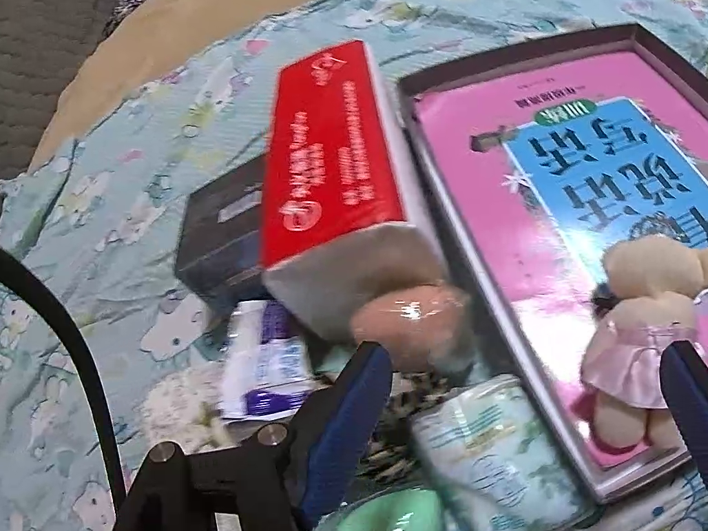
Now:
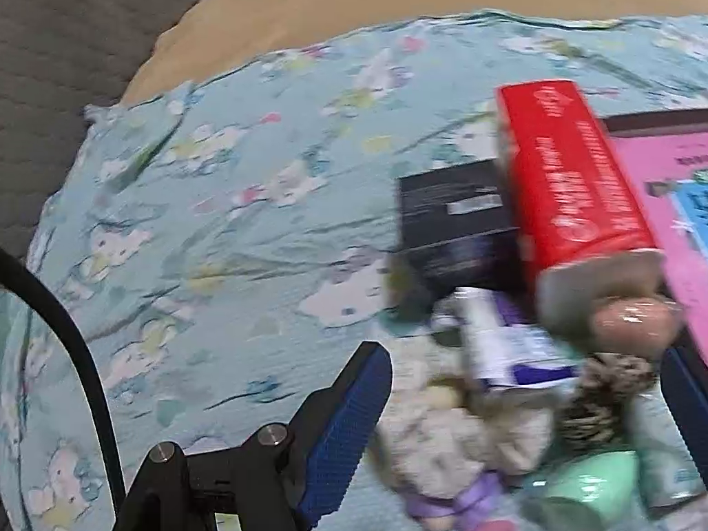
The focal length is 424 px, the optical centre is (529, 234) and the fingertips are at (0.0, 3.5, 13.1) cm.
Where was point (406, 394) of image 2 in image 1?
[177, 428]
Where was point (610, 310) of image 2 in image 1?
[370, 310]
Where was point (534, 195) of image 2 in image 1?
[270, 183]
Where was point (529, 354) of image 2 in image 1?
[267, 377]
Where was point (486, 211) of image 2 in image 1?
[248, 212]
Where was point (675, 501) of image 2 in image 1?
out of view
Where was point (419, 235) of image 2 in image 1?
[189, 252]
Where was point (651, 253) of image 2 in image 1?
[390, 229]
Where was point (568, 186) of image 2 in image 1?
[307, 164]
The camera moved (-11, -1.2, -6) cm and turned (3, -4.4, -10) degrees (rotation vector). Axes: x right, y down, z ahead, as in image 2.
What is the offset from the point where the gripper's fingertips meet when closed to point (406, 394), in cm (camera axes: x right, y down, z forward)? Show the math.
Same point in image 1: (177, 428)
Lens distortion: too large to triangulate
Depth ≈ 20.3 cm
Right of the camera ≈ -6.4 cm
Down from the camera ≈ 8.3 cm
From the fingertips = (right, down, depth) - fingertips = (-6.4, 8.3, 20.3) - (0.0, 3.5, 13.1) = (-6.4, 4.8, 7.2) cm
Would the fingertips close on that exact spot? no
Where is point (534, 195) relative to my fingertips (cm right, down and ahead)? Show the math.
Same point in image 1: (270, 183)
Lens distortion: too large to triangulate
Depth ≈ 25.0 cm
Right of the camera = (x - centre x) × depth / focal length = (534 - 529) × 25.0 / 424 = 0.3 cm
Down from the camera = (y - centre y) × depth / focal length = (195 - 234) × 25.0 / 424 = -2.3 cm
From the fingertips = (right, down, depth) - fingertips = (0.3, -2.3, 25.0) - (0.0, 3.5, 13.1) = (0.3, -5.8, 11.9) cm
Would the fingertips close on that exact spot? no
